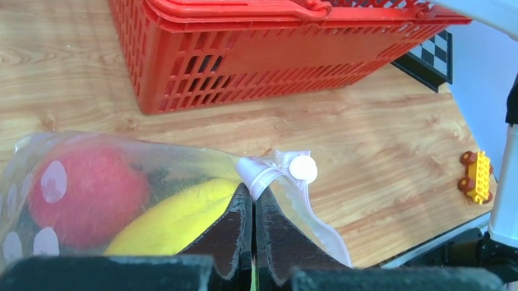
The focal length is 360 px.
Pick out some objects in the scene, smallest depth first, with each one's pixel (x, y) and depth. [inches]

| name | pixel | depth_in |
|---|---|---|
| yellow toy car | [475, 184] | 25.8 |
| checkered board | [436, 53] | 29.3 |

